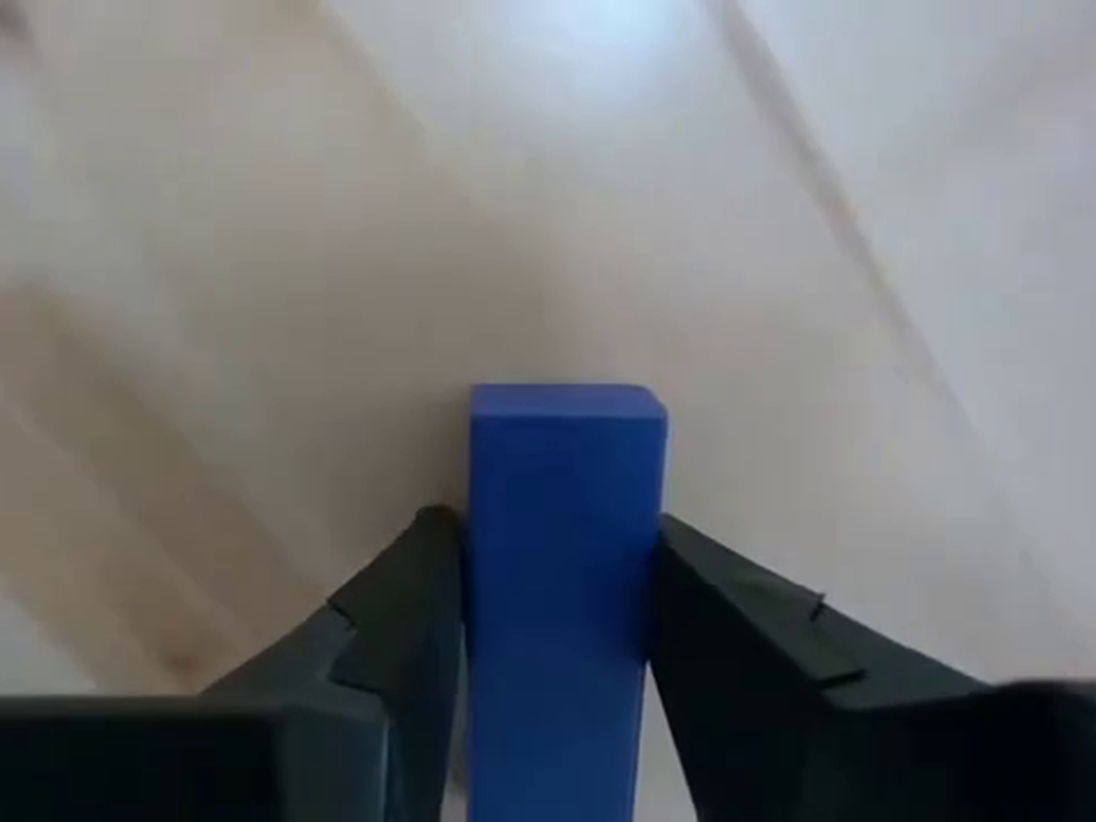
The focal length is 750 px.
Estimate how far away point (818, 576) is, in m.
0.115
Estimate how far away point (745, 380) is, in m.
0.106
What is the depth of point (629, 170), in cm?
9.8
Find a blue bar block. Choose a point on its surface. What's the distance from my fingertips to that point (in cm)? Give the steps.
Where the fingertips would meet: pixel (557, 539), depth ≈ 10.9 cm
Blue bar block: pixel (569, 441), depth ≈ 9.0 cm
Ahead = object depth − fingertip depth = 9.0 − 10.9 = -1.9 cm
Right of the fingertips ≈ 0.0 cm
Down from the fingertips ≈ -1.5 cm
Straight-line distance = √(ahead² + right² + down²) = √((-1.9)² + 0.0² + (-1.5)²) = 2.4 cm
